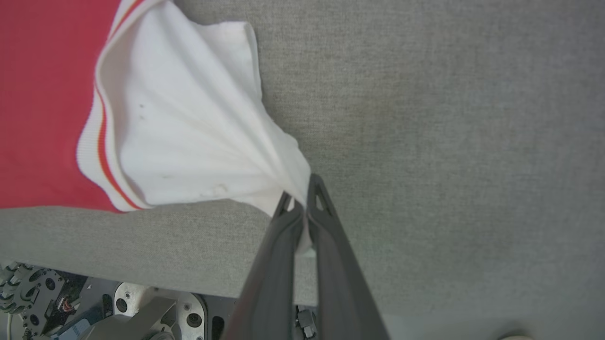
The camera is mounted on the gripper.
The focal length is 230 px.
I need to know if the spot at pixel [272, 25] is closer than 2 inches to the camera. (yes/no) no
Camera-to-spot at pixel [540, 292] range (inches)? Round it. 6
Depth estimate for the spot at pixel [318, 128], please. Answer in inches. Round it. 5
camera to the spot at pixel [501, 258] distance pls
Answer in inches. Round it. 5
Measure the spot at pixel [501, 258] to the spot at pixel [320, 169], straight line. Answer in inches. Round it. 5
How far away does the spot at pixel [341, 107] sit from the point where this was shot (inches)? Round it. 5
